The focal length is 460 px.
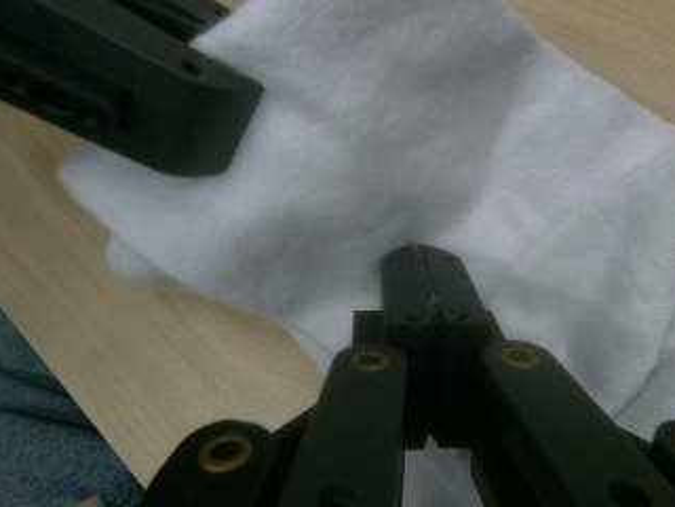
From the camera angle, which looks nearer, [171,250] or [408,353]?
[408,353]

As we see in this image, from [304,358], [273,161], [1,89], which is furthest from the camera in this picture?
[304,358]

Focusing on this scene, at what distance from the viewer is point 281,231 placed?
10.8 centimetres

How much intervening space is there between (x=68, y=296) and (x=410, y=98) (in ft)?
0.46

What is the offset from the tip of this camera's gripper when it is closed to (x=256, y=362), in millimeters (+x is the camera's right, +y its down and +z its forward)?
(-42, 25, 26)

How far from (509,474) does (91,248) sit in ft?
0.52

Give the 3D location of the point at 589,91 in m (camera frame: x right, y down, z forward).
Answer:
(0.063, -0.040, 0.109)

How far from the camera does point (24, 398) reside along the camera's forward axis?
21.9 cm

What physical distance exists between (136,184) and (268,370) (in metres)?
0.06

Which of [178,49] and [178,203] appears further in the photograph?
[178,203]

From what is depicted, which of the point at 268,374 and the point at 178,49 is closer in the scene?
the point at 178,49

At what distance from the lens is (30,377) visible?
0.23m

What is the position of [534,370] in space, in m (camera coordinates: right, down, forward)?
(0.028, 0.017, 0.063)

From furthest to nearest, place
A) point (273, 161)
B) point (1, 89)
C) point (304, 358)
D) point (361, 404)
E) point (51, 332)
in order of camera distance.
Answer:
point (51, 332)
point (304, 358)
point (273, 161)
point (1, 89)
point (361, 404)

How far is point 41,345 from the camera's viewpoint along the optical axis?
0.559 feet

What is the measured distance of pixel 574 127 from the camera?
0.321 feet

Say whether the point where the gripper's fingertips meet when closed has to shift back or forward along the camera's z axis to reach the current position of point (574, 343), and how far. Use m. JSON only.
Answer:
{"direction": "back", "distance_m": 0.024}

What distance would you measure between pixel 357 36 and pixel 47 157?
0.15 metres

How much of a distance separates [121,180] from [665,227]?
11.5cm

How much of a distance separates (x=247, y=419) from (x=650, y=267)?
0.11m

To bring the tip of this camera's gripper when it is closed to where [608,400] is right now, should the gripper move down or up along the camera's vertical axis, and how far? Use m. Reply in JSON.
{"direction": "down", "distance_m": 0.021}

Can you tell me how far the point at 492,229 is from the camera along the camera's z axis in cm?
9.7

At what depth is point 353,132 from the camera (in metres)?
0.10

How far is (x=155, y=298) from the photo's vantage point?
0.15 metres

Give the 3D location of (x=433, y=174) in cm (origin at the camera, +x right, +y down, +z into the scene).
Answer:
(2.2, -1.8, 10.5)

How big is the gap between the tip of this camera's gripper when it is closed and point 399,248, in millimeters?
15

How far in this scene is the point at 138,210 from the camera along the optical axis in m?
0.11
